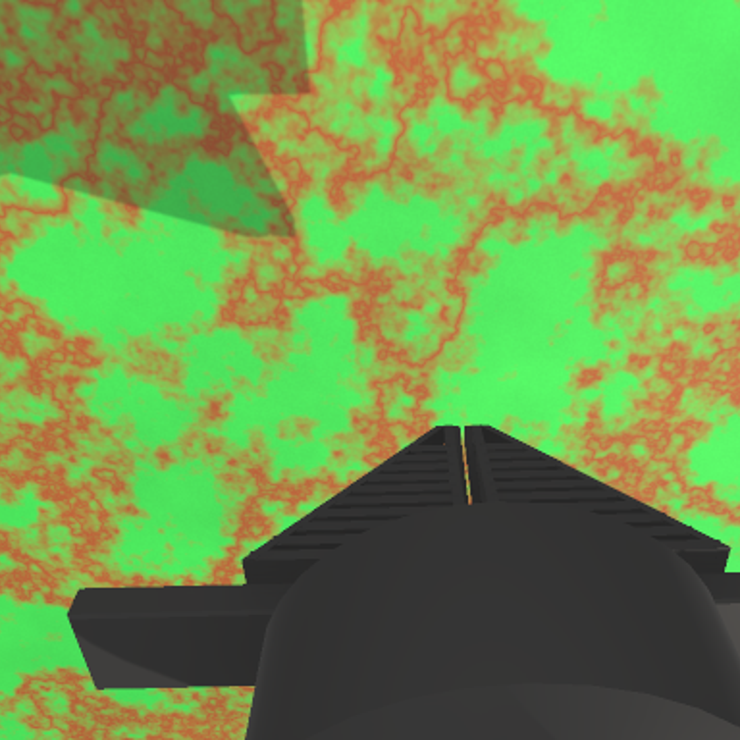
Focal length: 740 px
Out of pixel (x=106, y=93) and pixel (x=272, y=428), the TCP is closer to pixel (x=272, y=428).
